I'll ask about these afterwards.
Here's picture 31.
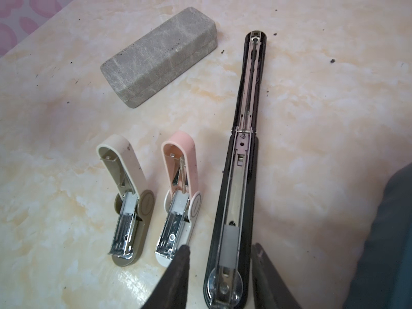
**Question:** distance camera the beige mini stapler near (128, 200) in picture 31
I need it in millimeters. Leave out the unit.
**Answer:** 174

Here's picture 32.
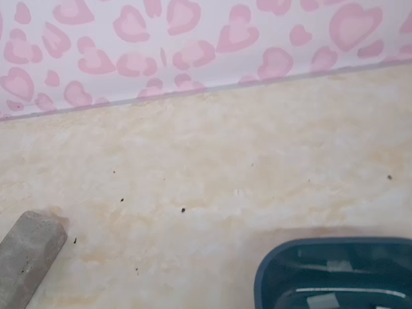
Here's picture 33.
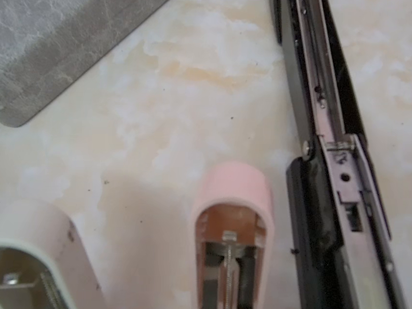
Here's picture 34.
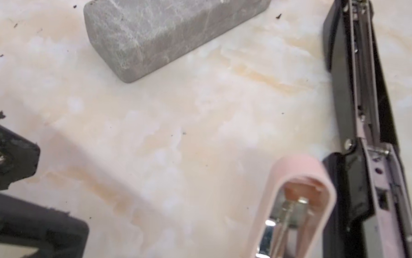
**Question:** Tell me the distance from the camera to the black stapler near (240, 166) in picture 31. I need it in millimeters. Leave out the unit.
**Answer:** 155

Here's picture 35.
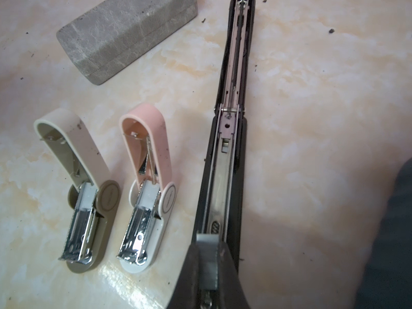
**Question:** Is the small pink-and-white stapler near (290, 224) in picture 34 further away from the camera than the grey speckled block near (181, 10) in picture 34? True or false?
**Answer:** False.

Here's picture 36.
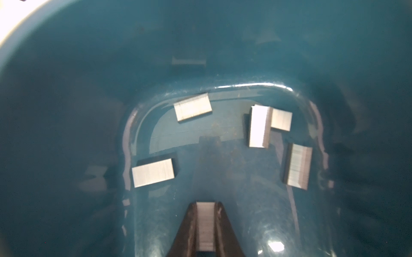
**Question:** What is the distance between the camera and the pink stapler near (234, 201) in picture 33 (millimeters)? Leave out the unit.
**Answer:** 76

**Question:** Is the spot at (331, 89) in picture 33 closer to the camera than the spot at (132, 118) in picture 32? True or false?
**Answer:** True.

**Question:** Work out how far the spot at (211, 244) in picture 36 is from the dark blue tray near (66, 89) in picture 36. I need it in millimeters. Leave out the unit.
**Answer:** 108

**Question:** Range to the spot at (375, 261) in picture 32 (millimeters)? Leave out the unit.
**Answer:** 327

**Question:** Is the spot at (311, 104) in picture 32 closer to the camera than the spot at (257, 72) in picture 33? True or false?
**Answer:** False.

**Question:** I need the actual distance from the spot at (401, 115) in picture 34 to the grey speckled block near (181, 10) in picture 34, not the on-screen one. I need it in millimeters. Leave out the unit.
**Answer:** 169

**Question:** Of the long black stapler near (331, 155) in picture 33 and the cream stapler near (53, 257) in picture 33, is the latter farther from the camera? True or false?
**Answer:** False.

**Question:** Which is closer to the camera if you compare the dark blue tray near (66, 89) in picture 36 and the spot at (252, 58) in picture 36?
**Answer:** dark blue tray near (66, 89) in picture 36

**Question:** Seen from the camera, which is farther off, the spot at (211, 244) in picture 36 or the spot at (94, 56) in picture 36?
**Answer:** spot at (211, 244) in picture 36

